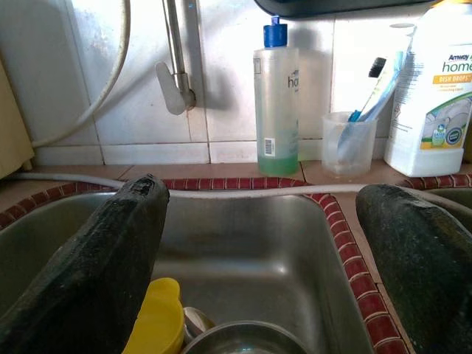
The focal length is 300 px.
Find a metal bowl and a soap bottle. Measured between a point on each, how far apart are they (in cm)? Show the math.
Metal bowl: at (248, 337), depth: about 32.8 cm
Soap bottle: at (276, 62), depth: about 37.5 cm
Offset in the image plane: about 32.6 cm
Depth offset = 37.5 - 32.8 = 4.7 cm
Distance = sqrt(offset in the image plane^2 + depth offset^2) = sqrt(32.6^2 + 4.7^2) = 32.9 cm
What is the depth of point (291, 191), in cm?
38.7
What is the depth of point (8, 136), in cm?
44.6
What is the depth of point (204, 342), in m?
0.330
